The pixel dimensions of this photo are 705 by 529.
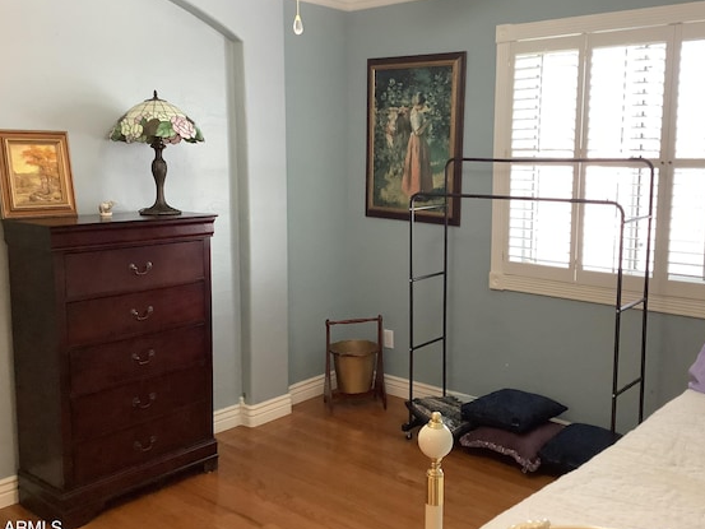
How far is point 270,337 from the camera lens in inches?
163

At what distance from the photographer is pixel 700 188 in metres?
3.22

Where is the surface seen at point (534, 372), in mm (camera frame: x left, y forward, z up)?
(-977, 3892, -580)

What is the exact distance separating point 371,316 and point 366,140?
111 centimetres

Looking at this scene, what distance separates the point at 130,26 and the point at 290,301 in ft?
5.82

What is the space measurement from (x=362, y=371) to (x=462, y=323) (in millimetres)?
654

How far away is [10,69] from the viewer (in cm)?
300

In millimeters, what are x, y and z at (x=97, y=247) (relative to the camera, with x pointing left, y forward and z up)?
(1021, 2935, 67)

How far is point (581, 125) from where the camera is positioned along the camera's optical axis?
354 cm

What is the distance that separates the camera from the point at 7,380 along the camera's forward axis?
3125mm

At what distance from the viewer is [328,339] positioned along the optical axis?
4.35 metres

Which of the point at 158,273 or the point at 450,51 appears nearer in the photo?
the point at 158,273

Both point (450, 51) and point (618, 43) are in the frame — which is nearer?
point (618, 43)

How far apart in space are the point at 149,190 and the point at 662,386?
8.64ft

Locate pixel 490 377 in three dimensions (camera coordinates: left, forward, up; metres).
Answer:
(-0.77, 4.08, -0.64)

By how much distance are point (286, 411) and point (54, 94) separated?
2.12 metres

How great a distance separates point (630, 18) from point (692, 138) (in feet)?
2.08

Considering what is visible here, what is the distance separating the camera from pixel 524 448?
347cm

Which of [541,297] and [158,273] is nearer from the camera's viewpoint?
[158,273]

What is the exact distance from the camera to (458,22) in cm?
396

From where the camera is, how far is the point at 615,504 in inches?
71.0
